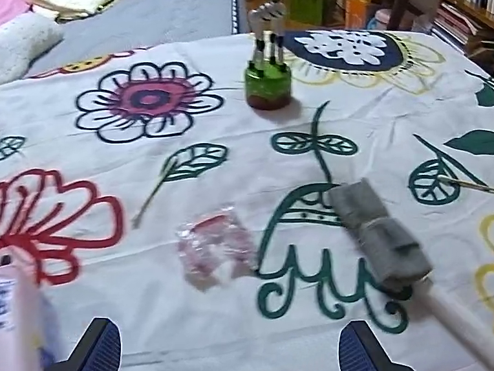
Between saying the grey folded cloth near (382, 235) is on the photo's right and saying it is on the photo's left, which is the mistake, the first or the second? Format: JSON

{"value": "the second"}

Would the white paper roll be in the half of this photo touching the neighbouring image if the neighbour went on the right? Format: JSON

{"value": "yes"}

